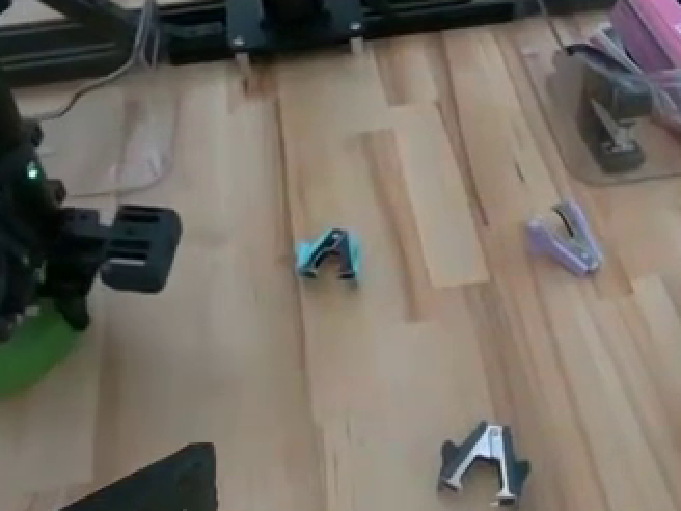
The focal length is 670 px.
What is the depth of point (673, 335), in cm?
45.2
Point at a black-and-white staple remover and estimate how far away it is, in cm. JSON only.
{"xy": [486, 445], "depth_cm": 39.8}
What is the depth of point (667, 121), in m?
0.51
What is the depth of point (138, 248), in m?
0.38
